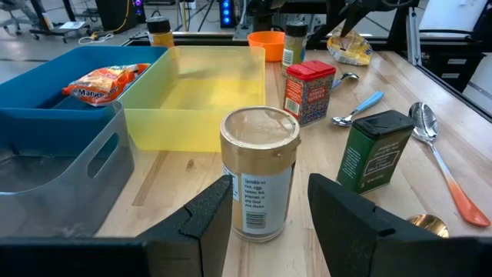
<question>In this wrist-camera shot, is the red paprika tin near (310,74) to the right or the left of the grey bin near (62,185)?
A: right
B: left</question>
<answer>A</answer>
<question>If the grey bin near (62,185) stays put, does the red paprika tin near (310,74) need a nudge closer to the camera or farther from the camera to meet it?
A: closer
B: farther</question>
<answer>A</answer>
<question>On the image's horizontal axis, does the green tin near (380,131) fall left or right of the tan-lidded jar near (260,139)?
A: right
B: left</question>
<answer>A</answer>
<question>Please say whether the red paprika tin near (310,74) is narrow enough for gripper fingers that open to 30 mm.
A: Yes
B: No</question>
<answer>B</answer>
